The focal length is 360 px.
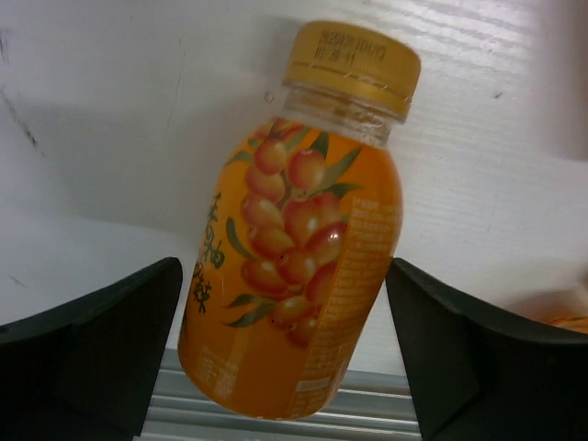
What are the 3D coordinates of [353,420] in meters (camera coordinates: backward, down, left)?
(-0.236, 0.129, -0.038)

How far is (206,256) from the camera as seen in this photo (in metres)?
0.11

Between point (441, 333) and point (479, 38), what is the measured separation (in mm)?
101

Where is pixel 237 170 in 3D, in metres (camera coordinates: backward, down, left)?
(-0.102, -0.016, 0.017)

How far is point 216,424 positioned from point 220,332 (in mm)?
175

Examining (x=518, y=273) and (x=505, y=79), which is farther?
(x=518, y=273)

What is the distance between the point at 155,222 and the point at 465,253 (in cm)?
14.3

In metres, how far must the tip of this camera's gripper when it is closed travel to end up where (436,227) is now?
0.07

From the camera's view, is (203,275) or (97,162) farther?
(97,162)

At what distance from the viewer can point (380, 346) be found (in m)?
0.20

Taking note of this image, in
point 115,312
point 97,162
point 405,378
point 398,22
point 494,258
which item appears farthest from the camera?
point 405,378

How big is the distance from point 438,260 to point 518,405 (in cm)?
11.2

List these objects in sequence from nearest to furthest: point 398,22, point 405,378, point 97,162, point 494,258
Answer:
point 398,22, point 97,162, point 494,258, point 405,378

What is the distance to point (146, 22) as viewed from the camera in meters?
0.12

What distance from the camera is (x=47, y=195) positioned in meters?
0.15

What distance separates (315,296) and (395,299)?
0.161 feet

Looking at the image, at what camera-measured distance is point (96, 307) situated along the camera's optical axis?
92 millimetres

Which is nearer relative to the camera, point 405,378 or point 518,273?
point 518,273

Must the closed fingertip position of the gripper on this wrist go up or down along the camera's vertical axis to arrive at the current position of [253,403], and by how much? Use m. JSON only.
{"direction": "down", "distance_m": 0.036}

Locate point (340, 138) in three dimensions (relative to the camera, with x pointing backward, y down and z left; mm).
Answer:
(-97, -24, -12)

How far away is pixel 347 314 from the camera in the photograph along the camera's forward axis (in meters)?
0.10

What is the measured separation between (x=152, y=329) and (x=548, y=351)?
0.11 meters

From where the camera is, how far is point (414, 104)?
134 millimetres

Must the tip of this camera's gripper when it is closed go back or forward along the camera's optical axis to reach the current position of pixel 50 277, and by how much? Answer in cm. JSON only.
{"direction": "forward", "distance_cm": 2.6}

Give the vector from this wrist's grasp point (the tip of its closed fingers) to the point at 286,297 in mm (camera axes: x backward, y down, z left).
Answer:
(53, 3, -3)

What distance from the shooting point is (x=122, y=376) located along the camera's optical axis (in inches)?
3.93

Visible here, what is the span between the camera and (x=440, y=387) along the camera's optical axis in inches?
3.63
